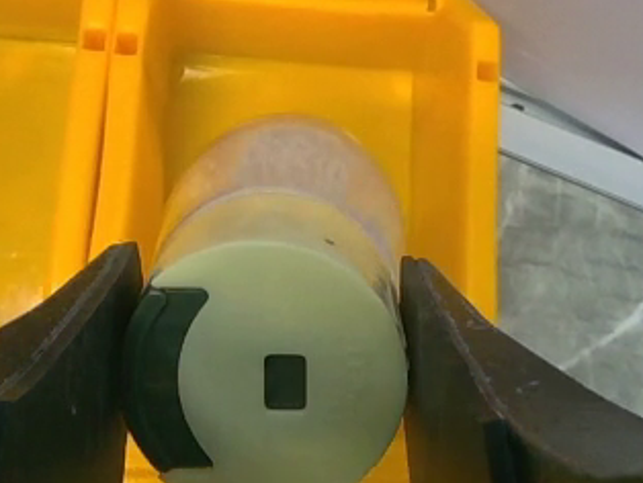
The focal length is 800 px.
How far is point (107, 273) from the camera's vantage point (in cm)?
12.8

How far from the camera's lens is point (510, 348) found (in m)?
0.100

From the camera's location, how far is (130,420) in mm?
122

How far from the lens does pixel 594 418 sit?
3.06 inches

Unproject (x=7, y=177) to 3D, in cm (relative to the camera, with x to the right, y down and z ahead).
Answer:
(-12.0, -2.5, 30.3)

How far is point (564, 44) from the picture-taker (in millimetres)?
274

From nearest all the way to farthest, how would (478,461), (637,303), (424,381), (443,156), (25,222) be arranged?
(478,461) < (424,381) < (443,156) < (25,222) < (637,303)

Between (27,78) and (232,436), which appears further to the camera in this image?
(27,78)

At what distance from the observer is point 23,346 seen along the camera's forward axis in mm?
97

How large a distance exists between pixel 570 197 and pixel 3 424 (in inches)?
11.30

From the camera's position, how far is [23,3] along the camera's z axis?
286mm

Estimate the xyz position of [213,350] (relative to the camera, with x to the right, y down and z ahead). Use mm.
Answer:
(-16, 17, 124)

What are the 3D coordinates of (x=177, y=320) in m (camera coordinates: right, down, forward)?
(-0.022, 0.012, 0.123)

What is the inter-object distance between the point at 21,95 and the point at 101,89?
0.293ft

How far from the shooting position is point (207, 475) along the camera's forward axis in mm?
128

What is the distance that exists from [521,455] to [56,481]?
0.179 ft

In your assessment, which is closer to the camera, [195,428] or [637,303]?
[195,428]

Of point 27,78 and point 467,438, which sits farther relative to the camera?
point 27,78

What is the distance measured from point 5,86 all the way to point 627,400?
27.3 centimetres

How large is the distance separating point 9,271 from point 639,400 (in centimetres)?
24.7

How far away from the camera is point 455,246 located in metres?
0.250

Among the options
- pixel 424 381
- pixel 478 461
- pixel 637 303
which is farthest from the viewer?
pixel 637 303

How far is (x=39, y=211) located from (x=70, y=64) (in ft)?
0.198
